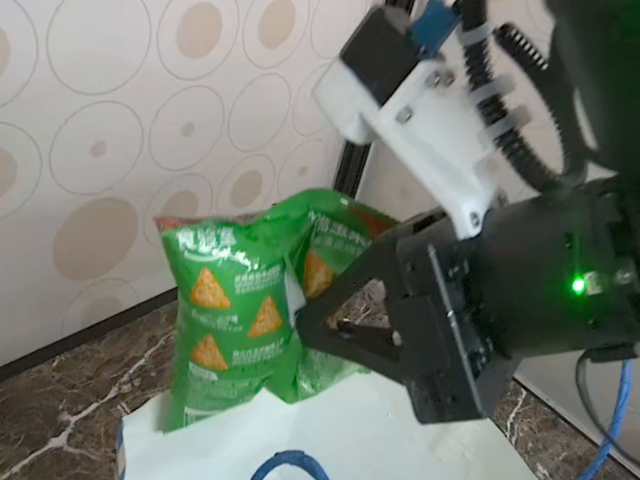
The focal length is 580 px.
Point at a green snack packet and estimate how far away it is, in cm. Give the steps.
Position in the image: (237, 342)
Edge pixels: (232, 222), (237, 405)
Span in the image = √((237 - 232)² + (405 - 222)²) = 183 px
Actual span ≈ 8.9 cm
Depth = focal length × actual span / span in the image = 580 × 8.9 / 183 = 28.2 cm
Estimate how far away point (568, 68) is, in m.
0.171
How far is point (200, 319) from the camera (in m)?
0.268
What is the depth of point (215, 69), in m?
0.664
